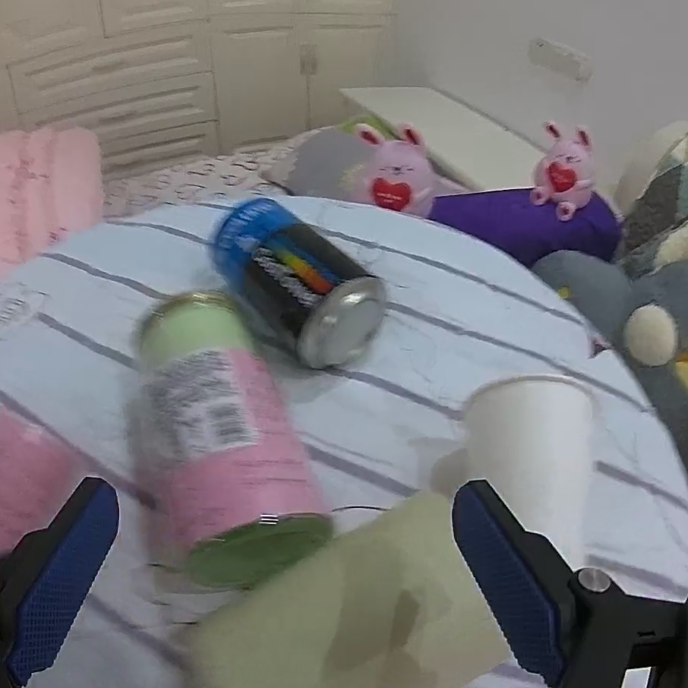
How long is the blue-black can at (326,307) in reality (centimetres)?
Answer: 12.1 centimetres
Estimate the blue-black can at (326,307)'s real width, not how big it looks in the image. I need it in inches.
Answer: 2.3 inches
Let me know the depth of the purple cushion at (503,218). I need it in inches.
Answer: 26.0 inches
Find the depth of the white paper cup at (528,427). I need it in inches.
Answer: 6.9 inches
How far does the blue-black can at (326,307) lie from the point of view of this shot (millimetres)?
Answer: 241 millimetres
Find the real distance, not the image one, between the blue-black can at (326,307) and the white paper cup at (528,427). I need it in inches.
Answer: 4.6 inches
